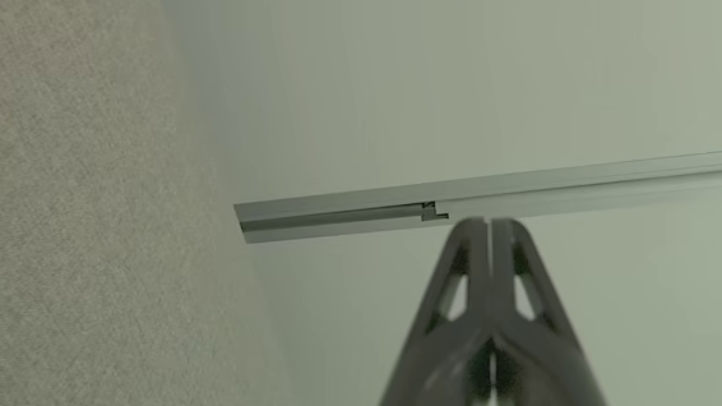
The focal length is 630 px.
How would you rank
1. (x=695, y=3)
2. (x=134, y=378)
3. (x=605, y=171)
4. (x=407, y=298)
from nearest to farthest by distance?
(x=134, y=378)
(x=695, y=3)
(x=605, y=171)
(x=407, y=298)

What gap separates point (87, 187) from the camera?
29.1 cm

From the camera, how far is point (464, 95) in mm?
708

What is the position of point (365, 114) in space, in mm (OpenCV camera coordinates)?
(8, -102, 732)

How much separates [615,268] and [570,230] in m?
0.096

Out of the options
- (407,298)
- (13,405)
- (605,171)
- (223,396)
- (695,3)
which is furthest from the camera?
(407,298)

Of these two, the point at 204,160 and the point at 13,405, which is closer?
the point at 13,405

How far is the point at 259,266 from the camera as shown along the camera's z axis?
34.20 inches

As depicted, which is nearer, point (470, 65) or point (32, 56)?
point (32, 56)

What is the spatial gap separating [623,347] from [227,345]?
68.0cm

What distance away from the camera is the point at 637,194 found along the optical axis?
75.9 centimetres

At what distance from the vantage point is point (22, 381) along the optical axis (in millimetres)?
239

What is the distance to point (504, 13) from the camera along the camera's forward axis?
0.653m

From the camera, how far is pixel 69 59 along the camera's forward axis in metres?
0.293

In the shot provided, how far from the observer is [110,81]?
325 mm

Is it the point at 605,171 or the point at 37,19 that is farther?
the point at 605,171

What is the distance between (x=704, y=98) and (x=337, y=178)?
451mm

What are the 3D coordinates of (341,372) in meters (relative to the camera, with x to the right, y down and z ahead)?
(-0.024, 0.248, 0.956)

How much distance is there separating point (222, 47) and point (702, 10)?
52.1cm

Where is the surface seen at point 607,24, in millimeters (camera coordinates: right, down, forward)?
(268, -197, 645)

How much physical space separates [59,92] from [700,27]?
623mm

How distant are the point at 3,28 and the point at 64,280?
9.5 cm

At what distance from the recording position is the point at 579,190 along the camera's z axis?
30.16 inches
